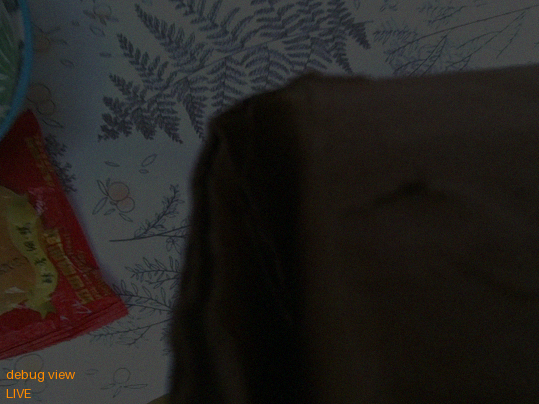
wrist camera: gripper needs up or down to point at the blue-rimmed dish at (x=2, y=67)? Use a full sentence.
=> Seen from the hand camera, aiming at the blue-rimmed dish at (x=2, y=67) calls for a shift up.
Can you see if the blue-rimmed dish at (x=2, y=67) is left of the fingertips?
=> yes
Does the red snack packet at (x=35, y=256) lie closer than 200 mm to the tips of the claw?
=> yes
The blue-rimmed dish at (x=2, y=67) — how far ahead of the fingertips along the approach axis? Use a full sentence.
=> To be level with the blue-rimmed dish at (x=2, y=67), the gripper must still advance 110 mm.
